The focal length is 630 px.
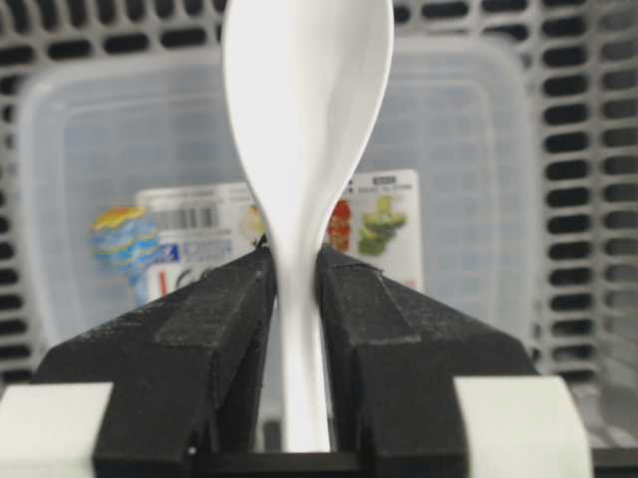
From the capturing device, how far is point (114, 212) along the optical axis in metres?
0.24

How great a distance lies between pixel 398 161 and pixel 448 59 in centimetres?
4.5

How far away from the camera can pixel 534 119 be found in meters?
0.33

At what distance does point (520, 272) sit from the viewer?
0.26 metres

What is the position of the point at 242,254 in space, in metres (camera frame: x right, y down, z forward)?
(-0.027, 0.008, 0.265)

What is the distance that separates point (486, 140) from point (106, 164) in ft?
0.51

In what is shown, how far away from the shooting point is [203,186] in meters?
0.26

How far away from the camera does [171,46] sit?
13.02 inches

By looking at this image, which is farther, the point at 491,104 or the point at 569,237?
the point at 569,237

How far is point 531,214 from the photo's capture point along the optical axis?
0.848 feet

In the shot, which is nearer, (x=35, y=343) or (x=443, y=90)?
(x=443, y=90)

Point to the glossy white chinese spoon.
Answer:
[304, 100]

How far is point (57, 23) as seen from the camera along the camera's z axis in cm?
32.7

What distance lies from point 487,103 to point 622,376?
0.20 metres

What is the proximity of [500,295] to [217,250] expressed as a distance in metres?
0.12

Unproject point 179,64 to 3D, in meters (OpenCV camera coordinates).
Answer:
(-0.051, -0.068, 0.252)

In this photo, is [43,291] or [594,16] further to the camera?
[594,16]

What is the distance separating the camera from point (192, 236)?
0.26 meters
